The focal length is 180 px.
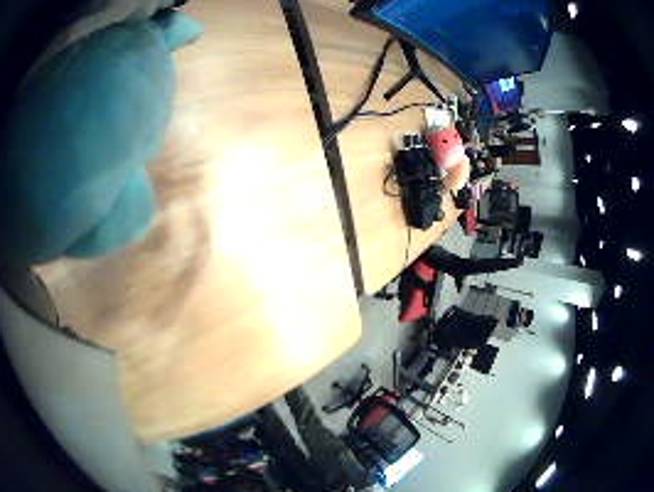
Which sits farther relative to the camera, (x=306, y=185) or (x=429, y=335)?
(x=429, y=335)

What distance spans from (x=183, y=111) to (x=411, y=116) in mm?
523

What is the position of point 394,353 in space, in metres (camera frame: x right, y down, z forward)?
(0.851, 1.362, 2.087)

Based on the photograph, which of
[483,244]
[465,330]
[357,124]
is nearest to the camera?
[357,124]

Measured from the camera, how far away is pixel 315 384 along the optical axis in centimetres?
137.8

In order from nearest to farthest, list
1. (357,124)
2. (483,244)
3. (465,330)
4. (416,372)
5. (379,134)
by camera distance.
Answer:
(357,124) → (379,134) → (465,330) → (416,372) → (483,244)

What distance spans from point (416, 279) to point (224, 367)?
91.4 cm

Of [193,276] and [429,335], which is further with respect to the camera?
[429,335]

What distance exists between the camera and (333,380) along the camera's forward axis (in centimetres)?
149.3

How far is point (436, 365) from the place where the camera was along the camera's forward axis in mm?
2965

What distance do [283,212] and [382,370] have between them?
2532 mm

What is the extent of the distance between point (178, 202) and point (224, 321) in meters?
0.142

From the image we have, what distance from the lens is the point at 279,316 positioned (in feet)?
0.767

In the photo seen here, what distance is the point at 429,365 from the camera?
8.479 feet

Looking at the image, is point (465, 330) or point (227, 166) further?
point (465, 330)

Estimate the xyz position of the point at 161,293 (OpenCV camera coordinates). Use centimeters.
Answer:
(-17.2, 5.6, 14.6)

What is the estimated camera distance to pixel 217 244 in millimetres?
174

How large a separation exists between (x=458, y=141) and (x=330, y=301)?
0.520 metres

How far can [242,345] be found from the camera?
21.1 cm

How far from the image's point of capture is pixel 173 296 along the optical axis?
0.506ft

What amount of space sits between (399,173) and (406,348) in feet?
8.788

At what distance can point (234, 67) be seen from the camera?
13.1cm

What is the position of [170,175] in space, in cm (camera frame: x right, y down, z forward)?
(-15.1, -6.3, 13.2)
